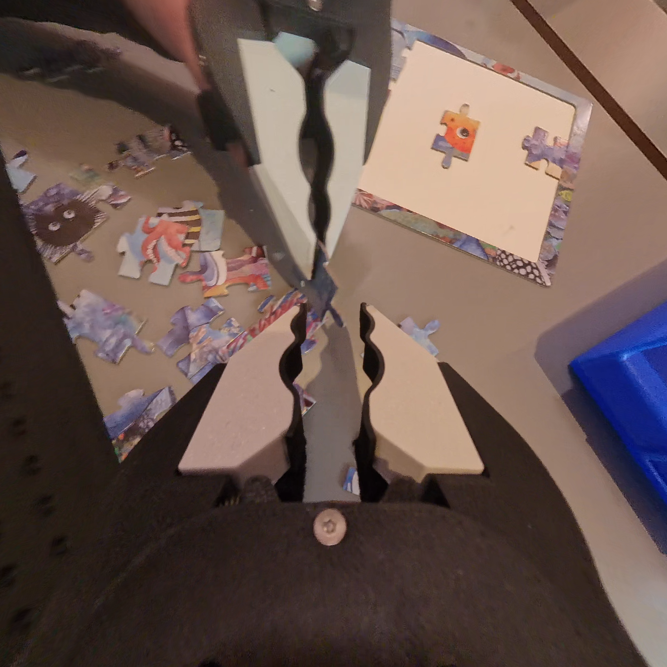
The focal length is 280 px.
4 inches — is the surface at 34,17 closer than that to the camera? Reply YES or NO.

NO

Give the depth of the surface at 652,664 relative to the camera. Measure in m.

0.167 meters

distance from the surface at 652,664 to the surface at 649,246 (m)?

0.294 meters

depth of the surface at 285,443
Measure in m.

0.069 meters

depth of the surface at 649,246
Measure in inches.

9.5 inches

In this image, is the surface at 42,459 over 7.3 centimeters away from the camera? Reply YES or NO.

YES

